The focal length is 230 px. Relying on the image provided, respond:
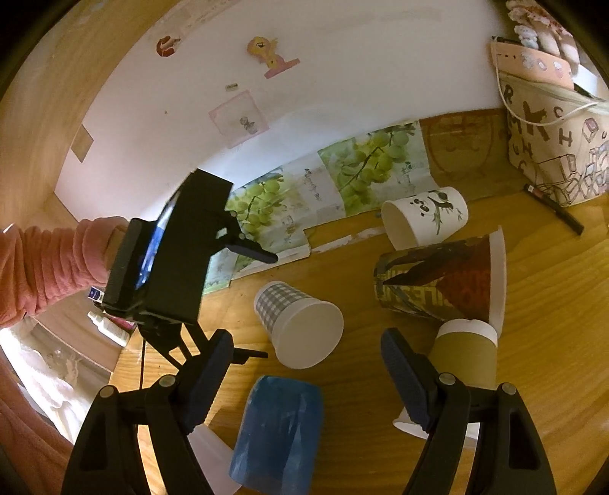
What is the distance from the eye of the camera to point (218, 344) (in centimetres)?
9.7

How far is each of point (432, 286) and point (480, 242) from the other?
0.050 metres

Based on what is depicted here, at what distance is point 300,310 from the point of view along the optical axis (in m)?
0.193

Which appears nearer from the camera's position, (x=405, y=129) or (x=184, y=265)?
(x=184, y=265)

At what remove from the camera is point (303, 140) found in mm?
297

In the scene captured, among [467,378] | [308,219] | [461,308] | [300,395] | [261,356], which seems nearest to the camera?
[467,378]

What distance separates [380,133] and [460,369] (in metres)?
0.297

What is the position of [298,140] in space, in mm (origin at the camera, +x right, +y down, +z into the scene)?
(-14, -181, 298)

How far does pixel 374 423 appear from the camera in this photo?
0.163 m

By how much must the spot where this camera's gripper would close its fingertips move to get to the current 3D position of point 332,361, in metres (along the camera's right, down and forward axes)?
(0.023, 0.055, 0.091)

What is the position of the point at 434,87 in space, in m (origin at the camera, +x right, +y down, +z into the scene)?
(0.169, -0.244, 0.210)

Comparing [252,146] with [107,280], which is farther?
[252,146]

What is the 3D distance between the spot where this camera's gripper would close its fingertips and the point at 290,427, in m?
0.084

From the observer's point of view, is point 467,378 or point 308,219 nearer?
point 467,378

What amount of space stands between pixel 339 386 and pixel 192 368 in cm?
15.8

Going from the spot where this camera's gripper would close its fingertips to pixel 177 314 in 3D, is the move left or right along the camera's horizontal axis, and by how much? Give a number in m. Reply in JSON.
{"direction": "left", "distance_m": 0.068}

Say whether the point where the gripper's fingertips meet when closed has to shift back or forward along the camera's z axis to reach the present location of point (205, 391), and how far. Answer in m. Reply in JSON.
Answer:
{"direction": "back", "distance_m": 0.052}

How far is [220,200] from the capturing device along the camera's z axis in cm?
13.8

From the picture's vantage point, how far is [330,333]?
0.723 feet

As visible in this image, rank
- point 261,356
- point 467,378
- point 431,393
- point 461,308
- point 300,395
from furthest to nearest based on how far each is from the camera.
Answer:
1. point 261,356
2. point 300,395
3. point 461,308
4. point 467,378
5. point 431,393

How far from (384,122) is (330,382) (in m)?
0.325

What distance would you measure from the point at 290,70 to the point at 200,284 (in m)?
0.283

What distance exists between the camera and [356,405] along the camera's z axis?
0.180 m

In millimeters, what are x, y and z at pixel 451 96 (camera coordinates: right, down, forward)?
(199, -240, 213)

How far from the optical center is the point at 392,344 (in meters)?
0.098

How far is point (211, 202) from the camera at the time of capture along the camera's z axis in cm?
13.4

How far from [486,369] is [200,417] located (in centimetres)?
16.1
